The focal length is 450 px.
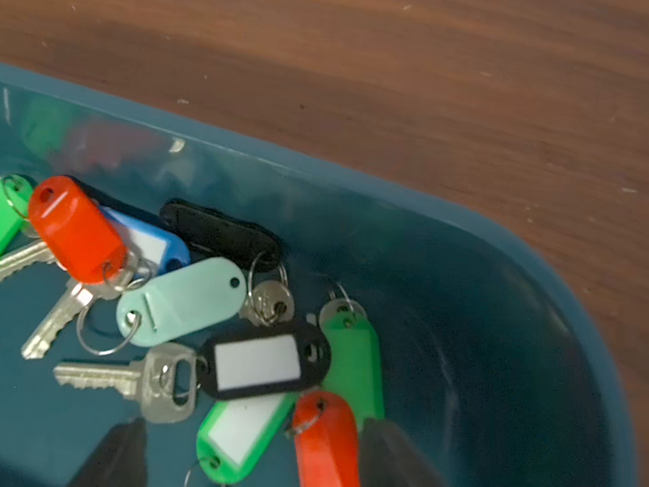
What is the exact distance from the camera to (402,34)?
9.21 inches

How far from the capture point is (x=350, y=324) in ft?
0.601

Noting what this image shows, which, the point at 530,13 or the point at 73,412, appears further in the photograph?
the point at 530,13

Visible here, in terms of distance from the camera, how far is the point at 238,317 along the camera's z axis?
0.175m

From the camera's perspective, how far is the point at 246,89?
211 millimetres

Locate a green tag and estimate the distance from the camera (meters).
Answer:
(242,433), 0.165 meters

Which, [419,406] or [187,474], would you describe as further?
[419,406]

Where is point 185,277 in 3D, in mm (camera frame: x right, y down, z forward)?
(-54, 12, 169)

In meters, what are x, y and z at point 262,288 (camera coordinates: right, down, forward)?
(-0.025, 0.016, 0.177)

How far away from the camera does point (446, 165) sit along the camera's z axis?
8.57 inches

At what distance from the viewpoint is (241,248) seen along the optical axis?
0.572ft

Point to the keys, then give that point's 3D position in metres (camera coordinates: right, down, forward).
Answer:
[161, 388], at (-0.062, 0.051, 0.166)

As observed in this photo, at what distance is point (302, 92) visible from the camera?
0.216 metres

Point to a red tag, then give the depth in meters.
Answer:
[328, 474], 0.165 meters

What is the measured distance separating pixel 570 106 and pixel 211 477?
0.727ft

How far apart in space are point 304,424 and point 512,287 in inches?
3.19

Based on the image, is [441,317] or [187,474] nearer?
[187,474]

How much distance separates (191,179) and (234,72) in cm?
8.4

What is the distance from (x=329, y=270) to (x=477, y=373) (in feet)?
0.201

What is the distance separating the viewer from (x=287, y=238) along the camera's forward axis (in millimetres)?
176
